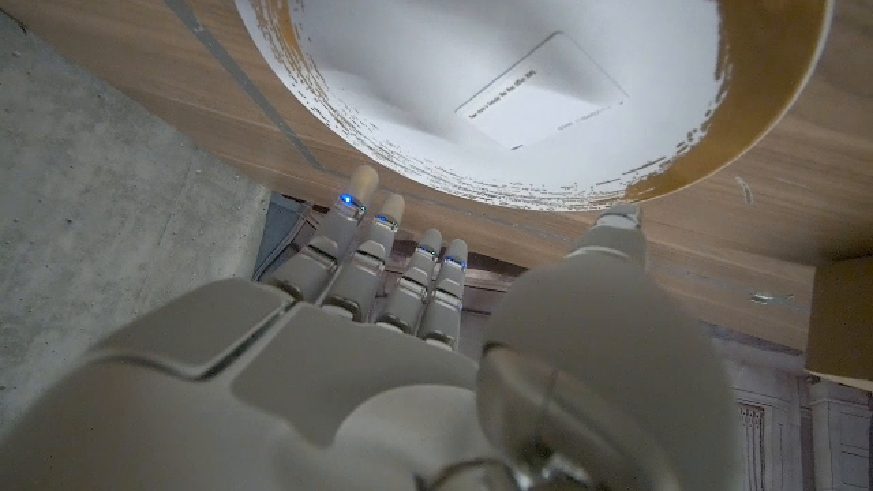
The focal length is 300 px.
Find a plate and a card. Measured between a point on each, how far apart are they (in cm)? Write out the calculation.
Plate: at (709, 152), depth ≈ 14.8 cm
Card: at (542, 93), depth ≈ 16.2 cm
Gap in the image plane ≈ 8.4 cm
Depth gap = 16.2 - 14.8 = 1.4 cm
Distance = √(gap in the image plane² + depth gap²) = √(8.4² + 1.4²) = 8.5 cm
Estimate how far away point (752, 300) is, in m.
0.39
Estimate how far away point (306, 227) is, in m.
0.66
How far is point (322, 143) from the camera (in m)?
0.33
